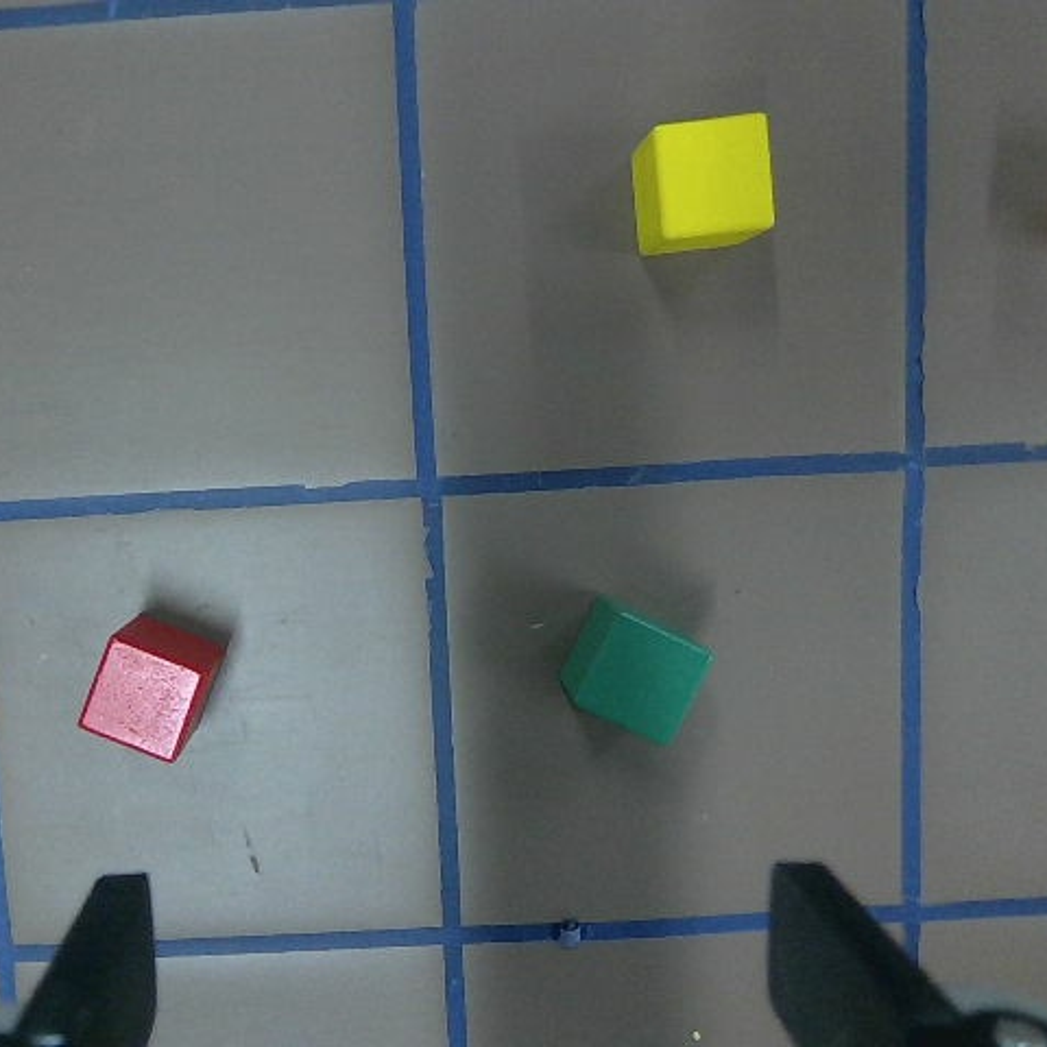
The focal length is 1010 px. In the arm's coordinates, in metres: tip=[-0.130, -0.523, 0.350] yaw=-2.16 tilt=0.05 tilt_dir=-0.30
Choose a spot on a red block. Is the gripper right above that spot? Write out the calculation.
Red block: at (158, 670)
Going straight down, the gripper lands at: (415, 595)
Offset right in the image ~ -0.121 m
Offset up in the image ~ -0.026 m
Image right, in the arm's axes = (cos(yaw), sin(yaw)) = (cos(-2.16), sin(-2.16)) = (-0.556, -0.831)
Image up, in the arm's axes = (-sin(yaw), cos(yaw)) = (0.831, -0.556)
Move = offset right * image right + offset up * image up = -0.121 * (-0.556, -0.831) + (-0.026) * (0.831, -0.556) = (0.046, 0.115) m
Goal = tip + move = (-0.130, -0.523) + (0.046, 0.115) = (-0.084, -0.408) m
Distance to move = sqrt(0.046**2 + 0.115**2) = 0.124 m
Lined up (within 0.02 m)? 0.124 >= 0.02, so no
